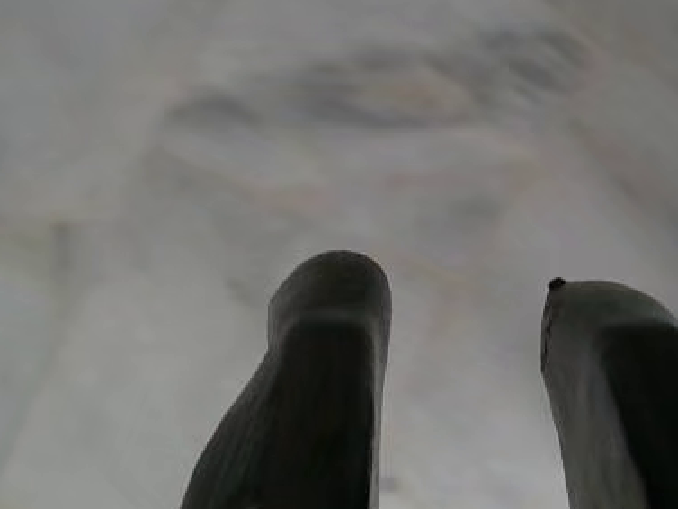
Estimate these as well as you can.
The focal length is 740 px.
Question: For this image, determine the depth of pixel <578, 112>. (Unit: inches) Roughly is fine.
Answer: about 25 inches

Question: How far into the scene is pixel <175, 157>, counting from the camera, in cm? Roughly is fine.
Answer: about 78 centimetres

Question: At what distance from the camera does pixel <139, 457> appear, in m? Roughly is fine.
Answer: about 0.77 metres

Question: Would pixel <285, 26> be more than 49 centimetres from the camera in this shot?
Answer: yes

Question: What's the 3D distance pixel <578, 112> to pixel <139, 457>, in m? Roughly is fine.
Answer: about 0.55 metres

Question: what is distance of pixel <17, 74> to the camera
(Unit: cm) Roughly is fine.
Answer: about 85 centimetres

